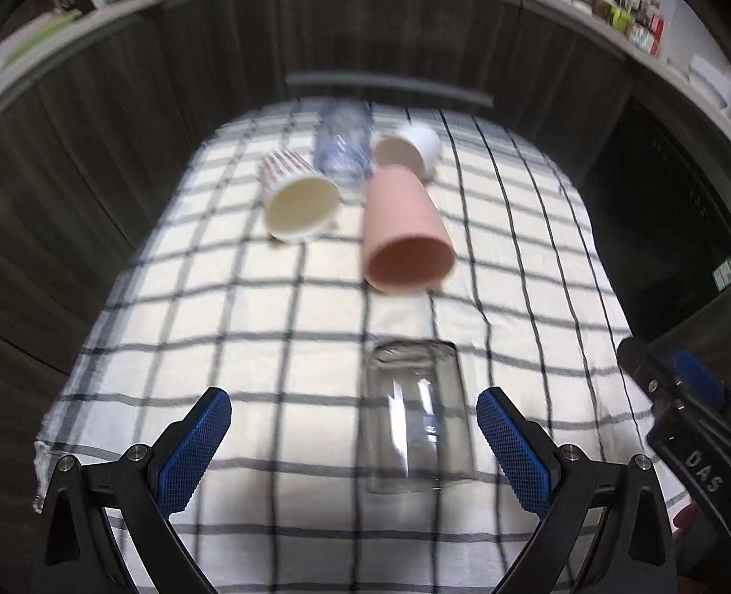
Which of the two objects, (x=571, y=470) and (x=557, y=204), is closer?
(x=571, y=470)

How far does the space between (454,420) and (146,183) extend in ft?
3.093

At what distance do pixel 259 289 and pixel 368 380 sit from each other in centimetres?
12.4

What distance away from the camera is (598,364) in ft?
0.771

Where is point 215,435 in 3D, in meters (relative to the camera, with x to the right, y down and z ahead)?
(-0.053, 0.049, 0.088)

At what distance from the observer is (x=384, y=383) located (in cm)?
22.1

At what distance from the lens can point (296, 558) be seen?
14.8 centimetres

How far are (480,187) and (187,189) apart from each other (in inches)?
15.01

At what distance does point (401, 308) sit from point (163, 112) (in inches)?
37.21

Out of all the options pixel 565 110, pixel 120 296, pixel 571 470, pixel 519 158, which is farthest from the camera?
pixel 565 110

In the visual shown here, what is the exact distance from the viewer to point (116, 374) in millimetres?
191

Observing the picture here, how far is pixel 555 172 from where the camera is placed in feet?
1.295

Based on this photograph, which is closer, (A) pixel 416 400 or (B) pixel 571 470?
(B) pixel 571 470

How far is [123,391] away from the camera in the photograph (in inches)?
7.25

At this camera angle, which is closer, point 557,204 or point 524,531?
point 524,531

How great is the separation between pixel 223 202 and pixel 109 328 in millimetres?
191

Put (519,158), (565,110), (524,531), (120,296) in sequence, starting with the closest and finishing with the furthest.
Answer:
(524,531) → (120,296) → (519,158) → (565,110)

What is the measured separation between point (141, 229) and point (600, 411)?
3.452 feet

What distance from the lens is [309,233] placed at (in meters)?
0.284

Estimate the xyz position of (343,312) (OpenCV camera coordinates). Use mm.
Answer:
(-18, 13, 250)

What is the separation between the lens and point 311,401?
211 millimetres

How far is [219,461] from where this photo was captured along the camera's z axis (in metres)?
0.177

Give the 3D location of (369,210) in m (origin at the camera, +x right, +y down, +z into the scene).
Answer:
(0.004, -0.074, 0.247)
